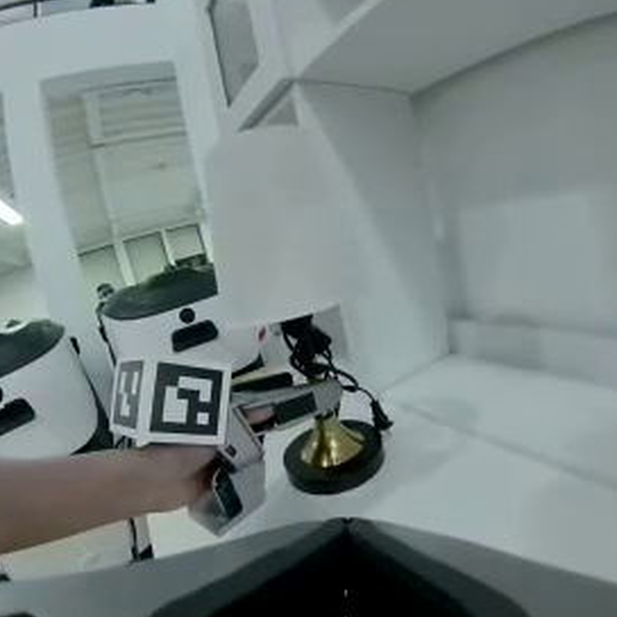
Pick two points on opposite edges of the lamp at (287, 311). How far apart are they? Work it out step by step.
Actual size ≈ 10.9 cm
Edge pixels: (227, 323), (341, 302)
Apparent size = √((341 - 227)² + (323 - 302)²) = 116 px
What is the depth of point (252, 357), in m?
1.308
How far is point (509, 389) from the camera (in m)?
0.496
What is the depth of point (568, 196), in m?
0.407
